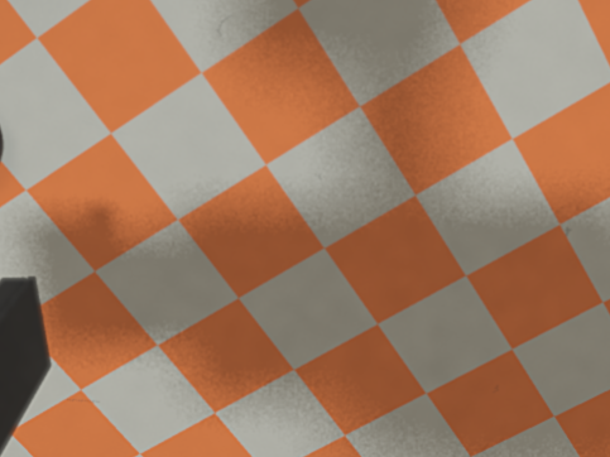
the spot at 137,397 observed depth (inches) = 6.8
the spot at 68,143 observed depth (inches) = 5.8
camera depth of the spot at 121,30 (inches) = 5.5
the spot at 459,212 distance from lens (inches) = 6.1
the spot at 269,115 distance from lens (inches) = 5.8
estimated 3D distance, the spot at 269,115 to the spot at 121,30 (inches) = 1.3
